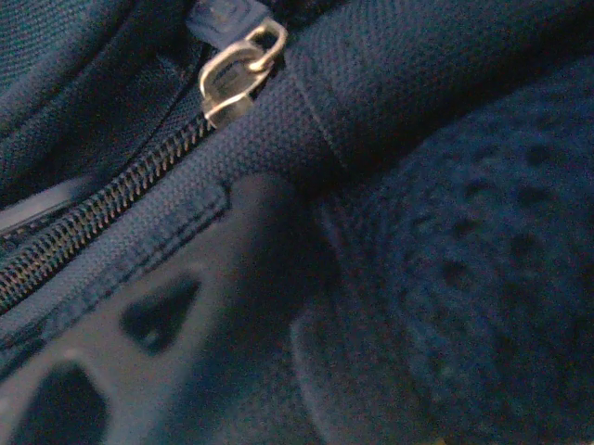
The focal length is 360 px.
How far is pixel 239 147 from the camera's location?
106mm

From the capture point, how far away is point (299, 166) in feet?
0.344

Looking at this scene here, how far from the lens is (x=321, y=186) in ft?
0.358
